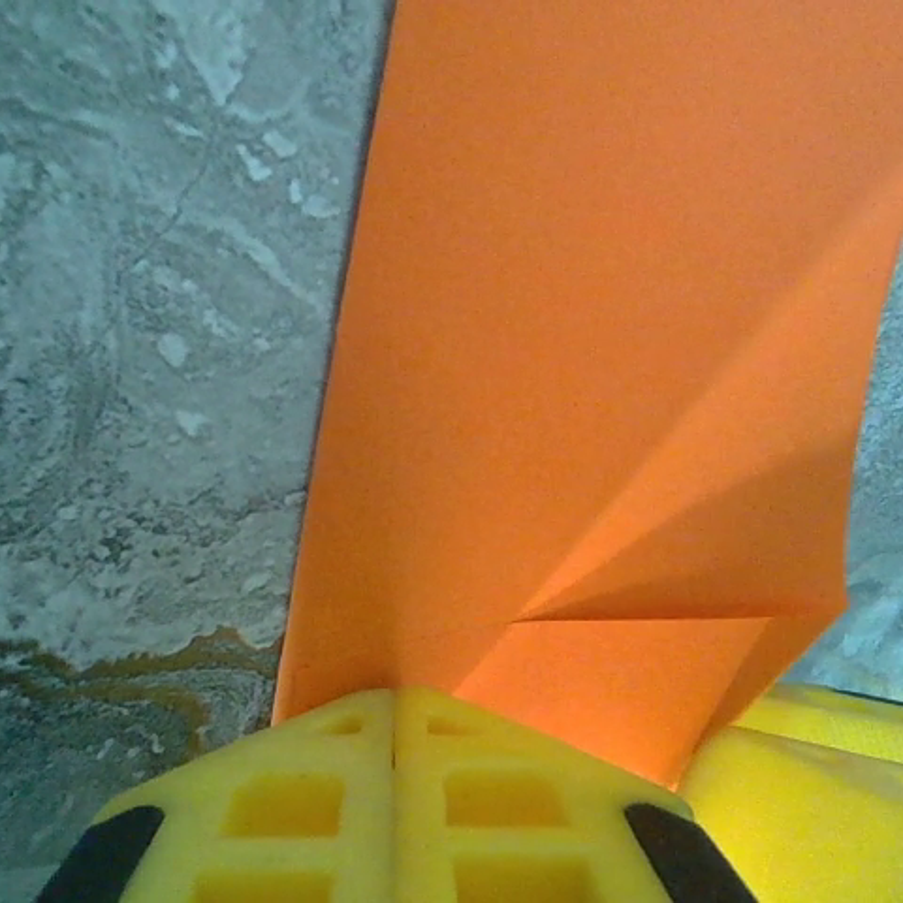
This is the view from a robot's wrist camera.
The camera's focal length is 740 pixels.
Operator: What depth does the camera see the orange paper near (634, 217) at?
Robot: 87 mm
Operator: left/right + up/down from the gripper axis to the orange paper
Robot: 29 mm to the right and 59 mm up
